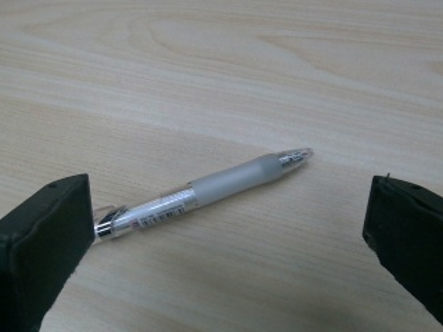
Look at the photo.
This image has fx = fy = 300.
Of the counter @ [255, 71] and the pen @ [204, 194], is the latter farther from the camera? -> no
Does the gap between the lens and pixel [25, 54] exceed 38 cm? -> no
